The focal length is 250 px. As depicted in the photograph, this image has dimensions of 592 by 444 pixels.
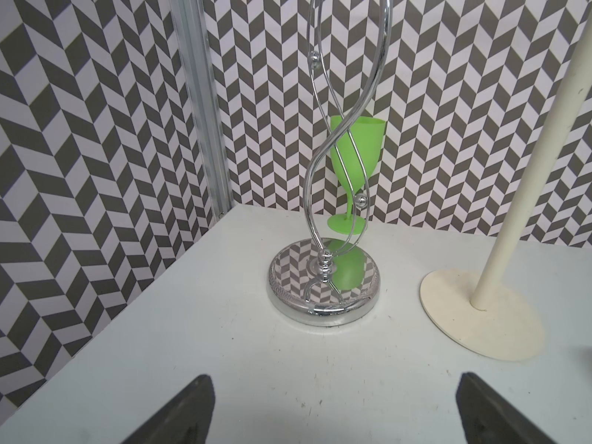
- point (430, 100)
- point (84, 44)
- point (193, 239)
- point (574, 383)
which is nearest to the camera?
point (574, 383)

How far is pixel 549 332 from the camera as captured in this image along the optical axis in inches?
11.67

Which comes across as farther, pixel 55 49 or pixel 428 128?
pixel 428 128

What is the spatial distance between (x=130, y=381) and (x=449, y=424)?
0.32 m

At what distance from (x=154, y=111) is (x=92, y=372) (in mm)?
372

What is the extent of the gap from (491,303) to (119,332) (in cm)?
48.9

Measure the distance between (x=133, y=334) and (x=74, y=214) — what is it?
0.17 m

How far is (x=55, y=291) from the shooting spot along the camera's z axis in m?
0.33

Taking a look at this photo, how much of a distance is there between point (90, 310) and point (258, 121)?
0.42m

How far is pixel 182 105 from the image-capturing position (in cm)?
51.0

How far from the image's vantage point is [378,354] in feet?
0.95

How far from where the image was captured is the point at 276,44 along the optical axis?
18.73 inches

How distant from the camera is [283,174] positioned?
1.912 feet

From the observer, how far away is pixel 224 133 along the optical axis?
57.4 cm

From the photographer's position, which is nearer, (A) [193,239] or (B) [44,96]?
(B) [44,96]

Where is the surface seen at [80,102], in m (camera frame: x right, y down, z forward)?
(-0.266, -0.138, 0.349)

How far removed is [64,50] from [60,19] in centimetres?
3.0

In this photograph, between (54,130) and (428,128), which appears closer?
(54,130)

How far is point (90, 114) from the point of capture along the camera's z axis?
0.36 meters

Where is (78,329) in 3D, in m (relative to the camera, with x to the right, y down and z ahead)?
(-0.286, 0.135, 0.354)

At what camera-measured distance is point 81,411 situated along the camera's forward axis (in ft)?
0.79

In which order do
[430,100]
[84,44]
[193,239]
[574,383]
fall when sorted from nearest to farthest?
[574,383]
[84,44]
[430,100]
[193,239]

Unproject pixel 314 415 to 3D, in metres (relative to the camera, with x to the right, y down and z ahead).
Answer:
(0.019, 0.184, 0.241)
